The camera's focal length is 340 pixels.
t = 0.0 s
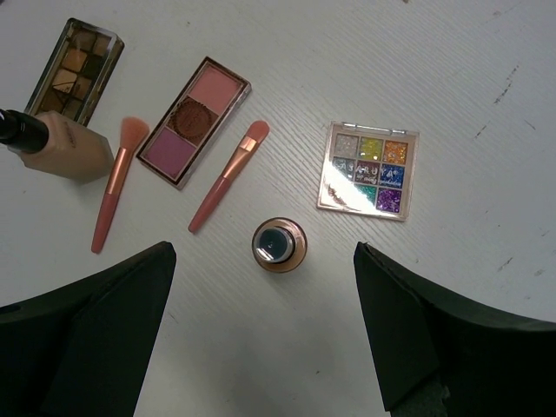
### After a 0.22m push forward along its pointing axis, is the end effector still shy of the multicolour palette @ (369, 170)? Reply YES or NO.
NO

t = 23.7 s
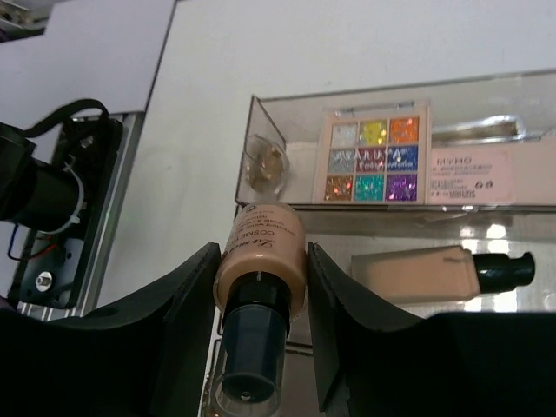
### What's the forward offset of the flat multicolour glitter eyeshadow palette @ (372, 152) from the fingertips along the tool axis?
0.086m

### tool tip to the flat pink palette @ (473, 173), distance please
0.136m

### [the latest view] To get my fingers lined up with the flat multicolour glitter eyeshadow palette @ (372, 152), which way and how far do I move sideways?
right 0.066m

